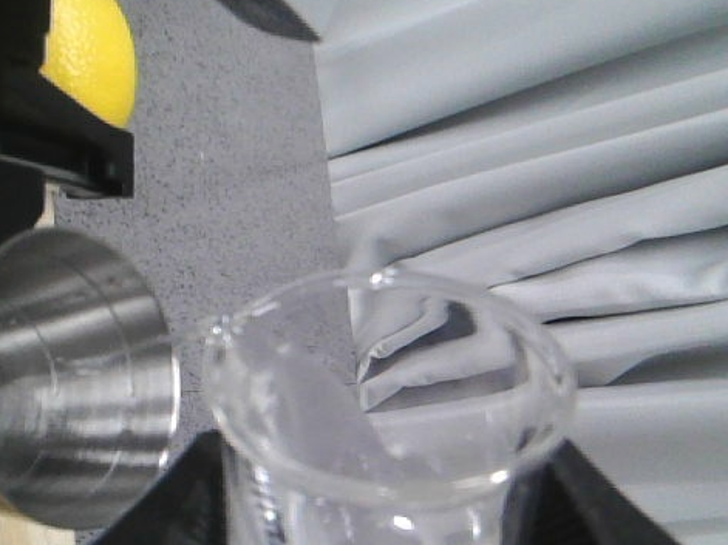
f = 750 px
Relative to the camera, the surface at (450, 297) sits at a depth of four inches.
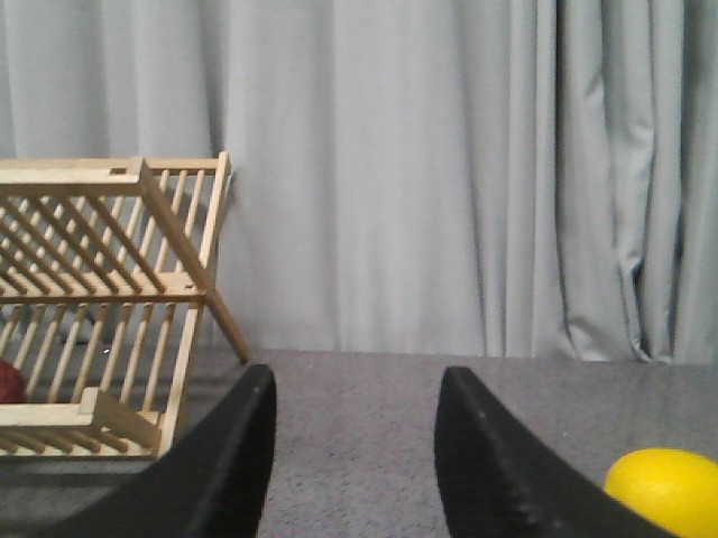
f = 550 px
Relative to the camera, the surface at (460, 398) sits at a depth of four inches.
